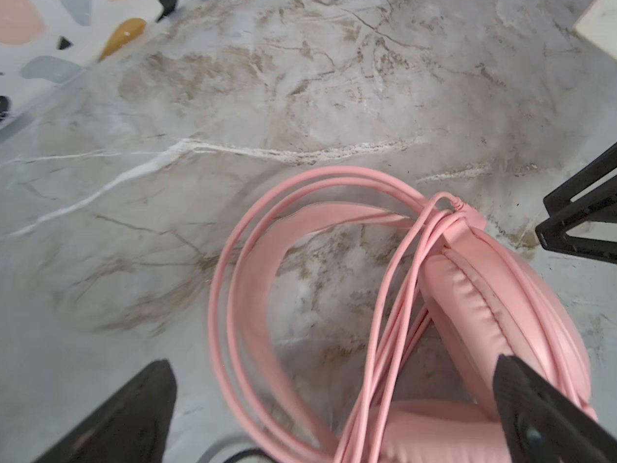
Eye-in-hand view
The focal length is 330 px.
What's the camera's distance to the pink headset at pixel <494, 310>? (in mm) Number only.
157
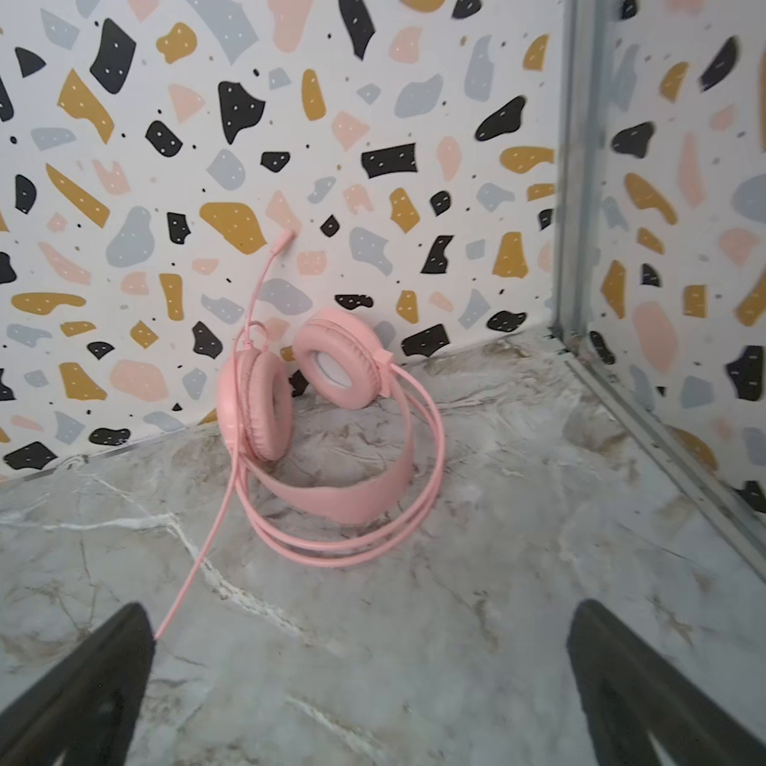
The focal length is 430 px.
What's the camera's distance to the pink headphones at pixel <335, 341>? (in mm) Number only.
407
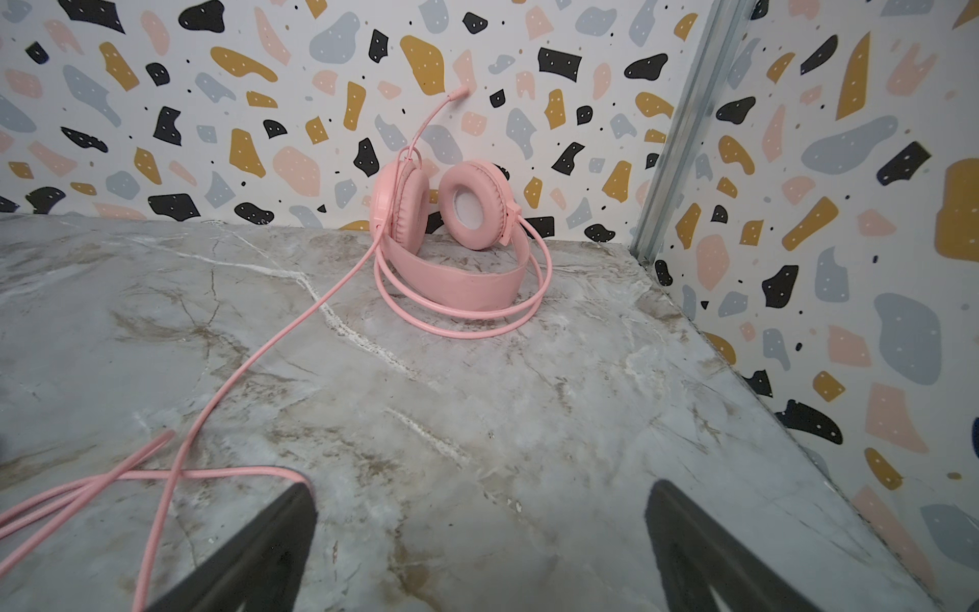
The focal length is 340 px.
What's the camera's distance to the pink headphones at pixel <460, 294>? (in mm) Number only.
304
